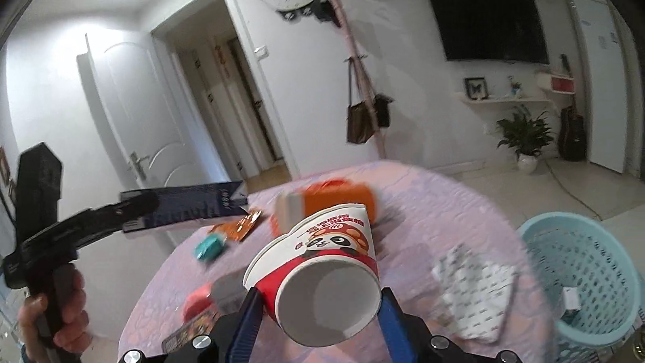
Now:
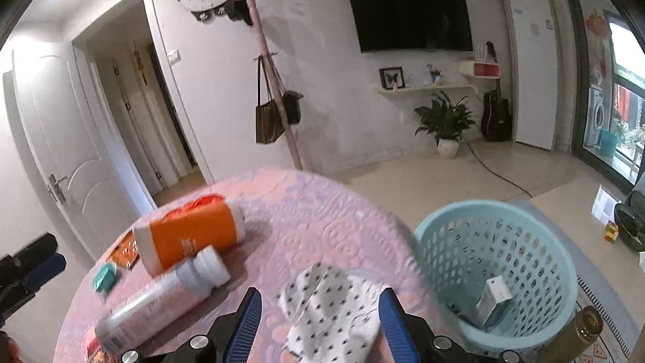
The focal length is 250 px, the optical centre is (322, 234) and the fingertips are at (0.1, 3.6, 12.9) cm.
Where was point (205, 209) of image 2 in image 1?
[349, 188]
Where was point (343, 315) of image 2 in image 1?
[479, 290]
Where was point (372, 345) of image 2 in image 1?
[506, 313]
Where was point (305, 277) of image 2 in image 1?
[453, 254]
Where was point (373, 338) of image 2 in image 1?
[506, 308]
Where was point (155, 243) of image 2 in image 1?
[304, 212]
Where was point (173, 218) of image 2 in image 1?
[324, 192]
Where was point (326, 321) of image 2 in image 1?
[468, 293]
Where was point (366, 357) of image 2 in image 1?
[502, 323]
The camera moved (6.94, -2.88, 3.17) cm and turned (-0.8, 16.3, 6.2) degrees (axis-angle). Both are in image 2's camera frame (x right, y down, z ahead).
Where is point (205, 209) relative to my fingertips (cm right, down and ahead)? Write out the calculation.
Match in image 1: (349, 188)
Lens distortion: too large to triangulate
Depth ≈ 23.5 cm
Right of the camera ≈ -11.9 cm
Down from the camera ≈ -2.6 cm
From the fingertips = (right, down, depth) − fingertips = (-11.9, -2.6, 23.5) − (0.1, 3.6, 12.9) = (-12.0, -6.2, 10.6) cm
Would closing now pinch that exact spot? no
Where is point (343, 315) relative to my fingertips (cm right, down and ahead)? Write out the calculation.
Match in image 1: (479, 290)
Lens distortion: too large to triangulate
Depth ≈ 18.2 cm
Right of the camera ≈ 1.7 cm
Down from the camera ≈ 6.2 cm
From the fingertips = (right, down, depth) − fingertips = (1.7, 6.2, 18.2) − (0.1, 3.6, 12.9) = (1.6, 2.6, 5.3) cm
Would closing now pinch that exact spot? no
